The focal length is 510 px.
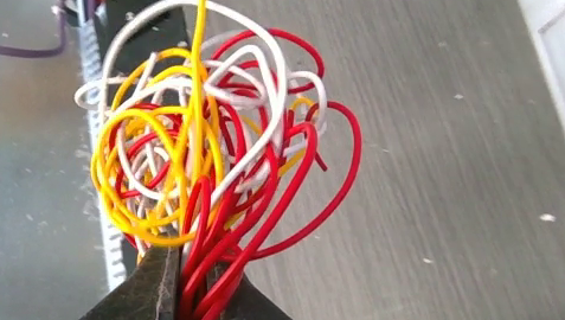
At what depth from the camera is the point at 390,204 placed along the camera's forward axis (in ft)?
1.044

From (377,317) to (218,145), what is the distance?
0.221 meters

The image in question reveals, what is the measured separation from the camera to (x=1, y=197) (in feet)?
1.713

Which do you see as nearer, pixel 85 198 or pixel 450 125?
pixel 450 125

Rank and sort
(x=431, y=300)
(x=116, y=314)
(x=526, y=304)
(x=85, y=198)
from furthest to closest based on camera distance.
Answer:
(x=85, y=198)
(x=431, y=300)
(x=526, y=304)
(x=116, y=314)

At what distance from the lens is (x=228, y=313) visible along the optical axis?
0.088 metres

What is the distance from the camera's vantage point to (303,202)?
34.6cm

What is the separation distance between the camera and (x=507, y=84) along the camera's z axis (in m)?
0.302

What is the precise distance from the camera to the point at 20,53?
0.535m

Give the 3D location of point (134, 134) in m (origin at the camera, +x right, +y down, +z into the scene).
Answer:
(-0.042, -0.007, 0.141)

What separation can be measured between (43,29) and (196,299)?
0.536 meters

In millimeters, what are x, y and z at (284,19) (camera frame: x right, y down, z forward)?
(0, -102, 385)

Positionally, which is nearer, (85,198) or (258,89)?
(258,89)

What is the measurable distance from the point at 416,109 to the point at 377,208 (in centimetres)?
6.3

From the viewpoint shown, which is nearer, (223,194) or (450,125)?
(223,194)

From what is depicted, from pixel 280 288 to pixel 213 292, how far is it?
25.2 centimetres

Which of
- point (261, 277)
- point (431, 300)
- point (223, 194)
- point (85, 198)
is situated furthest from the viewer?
point (85, 198)

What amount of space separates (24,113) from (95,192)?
0.165m

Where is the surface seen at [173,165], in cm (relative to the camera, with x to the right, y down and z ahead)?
(-2.7, 0.1, 12.6)

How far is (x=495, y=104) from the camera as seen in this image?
30.3 centimetres

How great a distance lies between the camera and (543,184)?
283 millimetres

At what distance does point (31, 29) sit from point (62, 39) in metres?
0.072

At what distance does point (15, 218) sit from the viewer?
1.642ft
